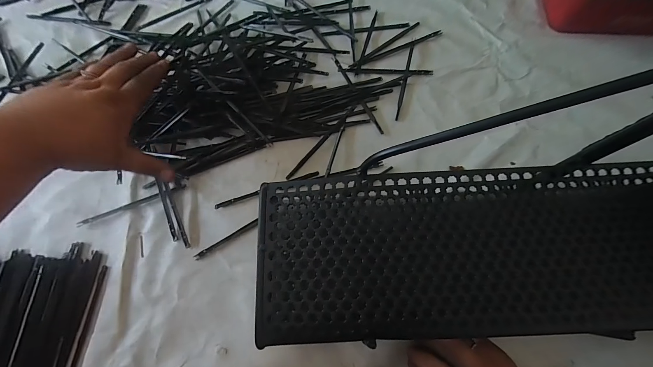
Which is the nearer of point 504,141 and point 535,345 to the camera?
point 535,345

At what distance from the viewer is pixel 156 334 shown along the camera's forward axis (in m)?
0.319

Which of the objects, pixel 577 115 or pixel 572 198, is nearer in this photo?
pixel 572 198

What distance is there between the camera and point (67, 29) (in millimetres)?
451

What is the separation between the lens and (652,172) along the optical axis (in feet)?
0.869

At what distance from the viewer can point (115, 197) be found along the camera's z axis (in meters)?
0.367

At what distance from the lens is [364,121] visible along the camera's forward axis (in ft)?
1.255

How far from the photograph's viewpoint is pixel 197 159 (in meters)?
0.375

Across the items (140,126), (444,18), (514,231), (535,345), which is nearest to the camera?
(514,231)

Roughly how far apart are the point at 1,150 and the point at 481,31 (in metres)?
0.558

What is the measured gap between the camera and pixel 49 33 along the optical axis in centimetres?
44.4

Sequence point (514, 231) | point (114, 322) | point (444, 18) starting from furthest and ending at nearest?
point (444, 18) > point (114, 322) > point (514, 231)

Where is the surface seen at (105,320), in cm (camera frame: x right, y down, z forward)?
(-24.9, 15.5, 32.1)

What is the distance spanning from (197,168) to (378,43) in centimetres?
31.2

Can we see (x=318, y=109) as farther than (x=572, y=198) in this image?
Yes

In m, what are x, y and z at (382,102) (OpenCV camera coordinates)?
(0.077, -0.111, 0.390)

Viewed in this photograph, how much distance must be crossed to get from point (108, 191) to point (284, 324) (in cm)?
29.8

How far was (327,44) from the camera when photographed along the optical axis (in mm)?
425

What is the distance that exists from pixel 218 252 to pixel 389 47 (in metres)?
0.366

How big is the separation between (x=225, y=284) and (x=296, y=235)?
136mm

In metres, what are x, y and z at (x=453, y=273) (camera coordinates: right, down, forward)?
(0.109, 0.077, 0.244)

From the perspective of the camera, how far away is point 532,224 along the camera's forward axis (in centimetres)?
25.3
